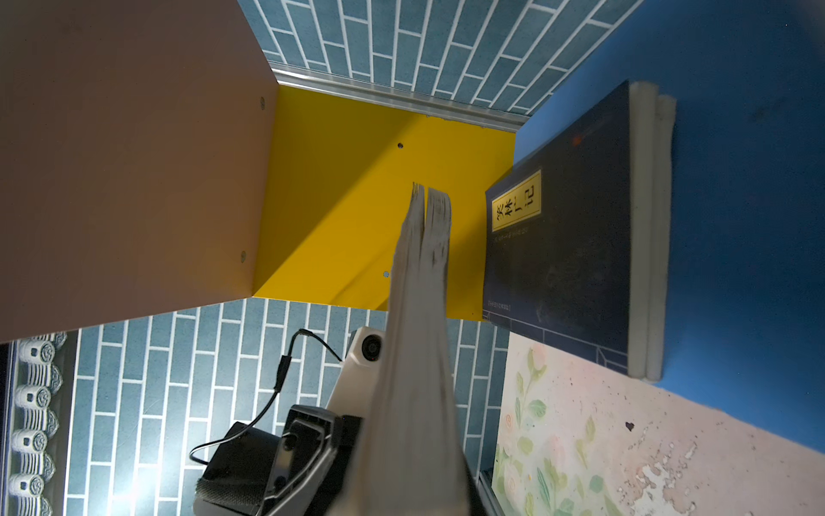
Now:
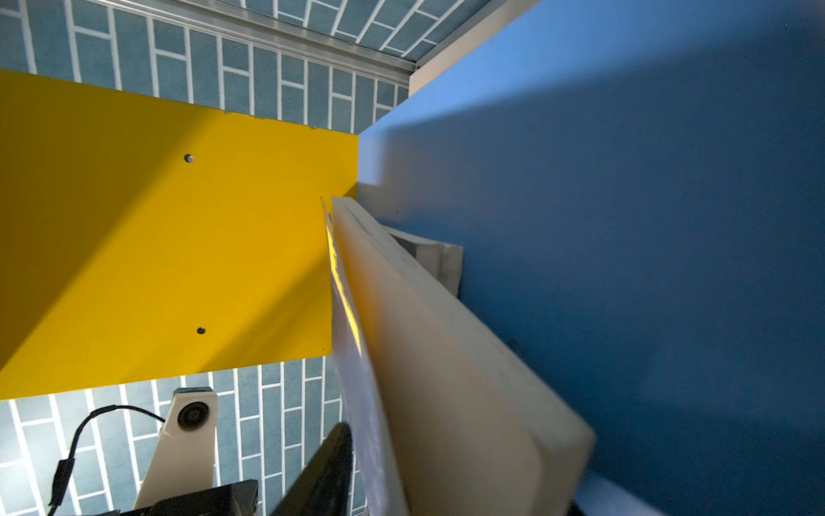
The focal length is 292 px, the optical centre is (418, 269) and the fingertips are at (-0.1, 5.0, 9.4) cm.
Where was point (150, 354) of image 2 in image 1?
[352, 284]
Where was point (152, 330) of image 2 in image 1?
[357, 265]
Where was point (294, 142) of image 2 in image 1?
[469, 139]
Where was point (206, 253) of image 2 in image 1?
[400, 213]
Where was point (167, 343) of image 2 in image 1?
[364, 279]
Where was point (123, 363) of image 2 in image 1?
[335, 288]
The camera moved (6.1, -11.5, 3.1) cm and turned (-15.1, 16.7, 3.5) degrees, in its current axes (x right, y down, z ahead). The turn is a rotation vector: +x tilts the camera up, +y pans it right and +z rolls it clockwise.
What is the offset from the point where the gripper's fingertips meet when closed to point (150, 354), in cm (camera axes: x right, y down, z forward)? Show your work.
Same point in image 1: (352, 284)
Lens distortion: small
With the camera's turn undone = (352, 284) rotated by (15.1, -16.7, -3.5) degrees = (249, 210)
Parallax in y = 210 − 354 = -144 px
Pixels from centre = 210 − 269 = -59 px
Depth = (focal length × move down − pixels from centre × move ahead) ÷ parallax = (292 × (-11.5) − (-59) × 3.1) ÷ (-144) = (-3358 − (-182.9)) ÷ (-144) = -3175.1 ÷ (-144) = 22.0 cm
Right of the camera ≈ -20.3 cm
Down from the camera ≈ 6.0 cm
From the fingertips = (right, down, depth) − fingertips = (-20.3, 6.0, 22.0) − (-0.1, 5.0, 9.4) = (-20.2, 1.0, 12.6) cm
Between the fingers? no
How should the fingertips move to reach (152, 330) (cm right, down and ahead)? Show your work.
Same point in image 1: (357, 265)
Lens distortion: small
With the camera's turn undone = (357, 265) rotated by (15.1, -16.7, -3.5) degrees = (251, 188)
Parallax in y = 188 − 330 = -142 px
Pixels from centre = 188 − 269 = -81 px
Depth = (focal length × move down − pixels from centre × move ahead) ÷ parallax = (292 × (-11.5) − (-81) × 3.1) ÷ (-142) = (-3358 − (-251.1)) ÷ (-142) = -3106.9 ÷ (-142) = 21.9 cm
Right of the camera ≈ -20.1 cm
Down from the camera ≈ 4.2 cm
From the fingertips = (right, down, depth) − fingertips = (-20.1, 4.2, 21.9) − (-0.1, 5.0, 9.4) = (-20.0, -0.8, 12.5) cm
Between the fingers? no
